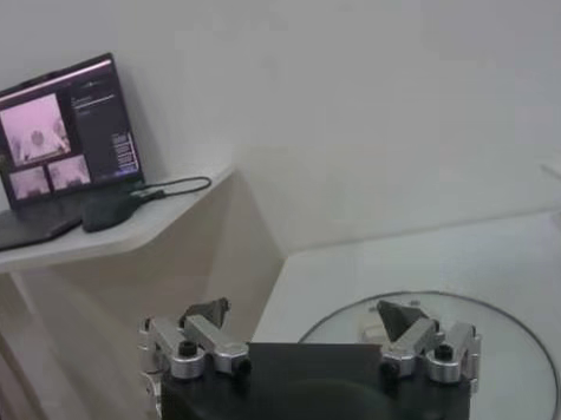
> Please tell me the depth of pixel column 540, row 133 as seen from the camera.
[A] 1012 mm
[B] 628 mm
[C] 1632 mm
B
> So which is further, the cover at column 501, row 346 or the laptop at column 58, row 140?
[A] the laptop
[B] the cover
A
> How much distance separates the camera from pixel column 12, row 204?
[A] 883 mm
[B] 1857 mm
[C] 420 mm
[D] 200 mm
A
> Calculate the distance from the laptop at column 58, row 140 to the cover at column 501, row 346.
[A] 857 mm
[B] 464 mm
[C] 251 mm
A
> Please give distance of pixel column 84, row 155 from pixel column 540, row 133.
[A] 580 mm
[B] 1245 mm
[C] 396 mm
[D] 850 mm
D
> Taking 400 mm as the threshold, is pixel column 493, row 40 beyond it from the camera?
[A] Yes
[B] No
A
